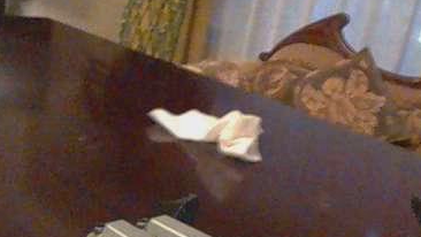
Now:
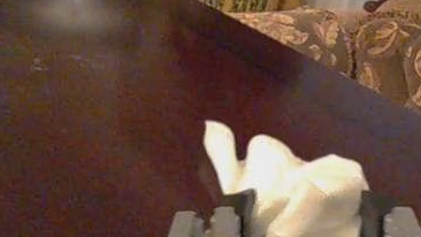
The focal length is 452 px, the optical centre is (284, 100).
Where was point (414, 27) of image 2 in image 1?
[300, 70]
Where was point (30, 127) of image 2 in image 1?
[85, 109]
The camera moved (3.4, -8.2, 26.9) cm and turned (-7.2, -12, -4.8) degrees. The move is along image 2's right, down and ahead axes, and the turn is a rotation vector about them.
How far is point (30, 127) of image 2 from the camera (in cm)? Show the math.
Same point in image 1: (85, 109)
Lens distortion: small
With the camera's turn undone = (85, 109) rotated by (7.2, 12, 4.8) degrees = (191, 41)
Parallax in x = 191 - 30 = 161 px
Pixels from centre = 191 - 284 = -93 px
Depth = (focal length * move right - pixels from centre * move ahead) / parallax = (452 * 3.4 - (-93) * 26.9) / 161 = (1536.8 - (-2501.7)) / 161 = 4038.5 / 161 = 25.1 cm
